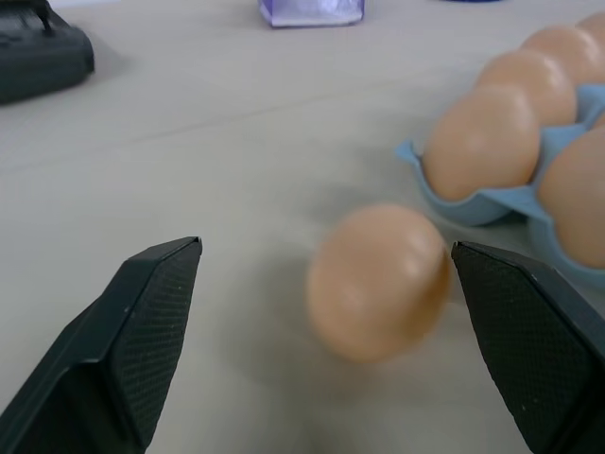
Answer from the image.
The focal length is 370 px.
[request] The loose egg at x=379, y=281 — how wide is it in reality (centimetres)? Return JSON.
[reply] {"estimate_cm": 4.4}
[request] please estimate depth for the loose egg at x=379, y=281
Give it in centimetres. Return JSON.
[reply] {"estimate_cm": 9.6}
